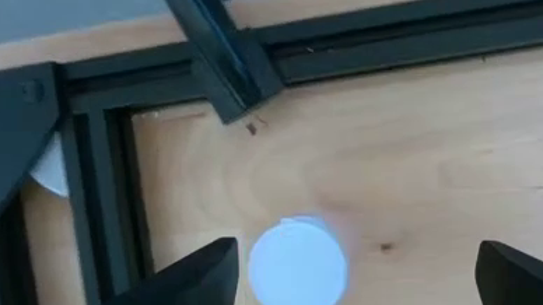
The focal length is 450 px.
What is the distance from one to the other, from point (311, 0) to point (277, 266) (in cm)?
11.0

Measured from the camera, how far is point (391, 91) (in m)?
0.170

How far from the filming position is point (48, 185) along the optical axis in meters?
0.181

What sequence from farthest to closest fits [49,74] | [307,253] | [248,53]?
[49,74], [248,53], [307,253]

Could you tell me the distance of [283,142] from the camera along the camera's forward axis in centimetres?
17.9

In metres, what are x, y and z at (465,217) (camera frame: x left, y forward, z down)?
(-0.074, 0.164, 0.025)

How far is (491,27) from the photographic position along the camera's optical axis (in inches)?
5.75

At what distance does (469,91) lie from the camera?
0.539ft

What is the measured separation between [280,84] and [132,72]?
0.058 metres

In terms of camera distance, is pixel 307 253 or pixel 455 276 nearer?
pixel 307 253

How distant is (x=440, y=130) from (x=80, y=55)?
14.9 centimetres

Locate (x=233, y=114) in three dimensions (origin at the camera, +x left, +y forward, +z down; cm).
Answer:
(1.2, 15.6, -1.3)

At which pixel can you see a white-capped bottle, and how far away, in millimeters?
[295,267], 116 millimeters

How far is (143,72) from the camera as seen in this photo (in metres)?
0.174

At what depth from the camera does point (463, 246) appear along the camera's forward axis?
164 millimetres

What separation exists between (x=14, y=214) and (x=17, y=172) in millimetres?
29

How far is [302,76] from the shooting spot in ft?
0.523

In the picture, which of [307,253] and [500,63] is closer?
[307,253]
